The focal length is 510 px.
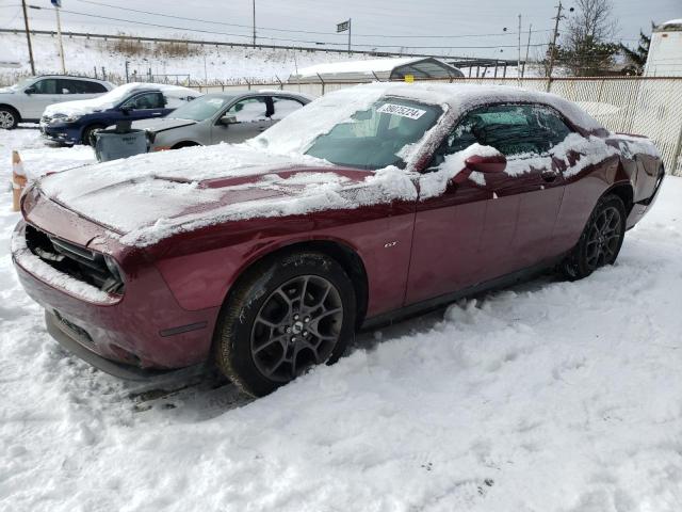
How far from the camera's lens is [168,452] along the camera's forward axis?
2.12 metres

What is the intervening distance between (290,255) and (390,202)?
0.65 m

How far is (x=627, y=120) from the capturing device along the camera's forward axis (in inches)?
416

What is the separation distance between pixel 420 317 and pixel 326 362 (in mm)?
993

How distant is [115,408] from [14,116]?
603 inches

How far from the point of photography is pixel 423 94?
133 inches

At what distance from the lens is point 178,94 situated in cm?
1238

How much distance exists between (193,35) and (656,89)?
80.3 meters

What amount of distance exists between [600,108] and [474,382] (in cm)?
1025

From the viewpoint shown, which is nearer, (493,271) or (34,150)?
(493,271)

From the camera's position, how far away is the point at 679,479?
2.10m

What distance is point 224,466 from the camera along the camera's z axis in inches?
80.7

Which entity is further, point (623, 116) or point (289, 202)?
point (623, 116)

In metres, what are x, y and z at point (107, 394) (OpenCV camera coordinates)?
(-1.17, 0.69, 2.56)

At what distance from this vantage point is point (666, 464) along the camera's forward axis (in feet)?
7.13

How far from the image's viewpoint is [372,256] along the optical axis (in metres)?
2.71

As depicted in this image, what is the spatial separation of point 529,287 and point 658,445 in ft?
6.49

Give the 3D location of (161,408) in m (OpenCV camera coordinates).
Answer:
(-0.88, 0.74, 2.50)

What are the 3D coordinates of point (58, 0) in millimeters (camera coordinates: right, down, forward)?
(-17337, -15639, 31391)

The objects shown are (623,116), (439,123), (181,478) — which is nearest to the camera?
(181,478)

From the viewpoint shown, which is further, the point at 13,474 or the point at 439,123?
the point at 439,123

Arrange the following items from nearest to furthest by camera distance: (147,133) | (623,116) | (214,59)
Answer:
(147,133) < (623,116) < (214,59)

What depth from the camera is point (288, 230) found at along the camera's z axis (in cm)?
236
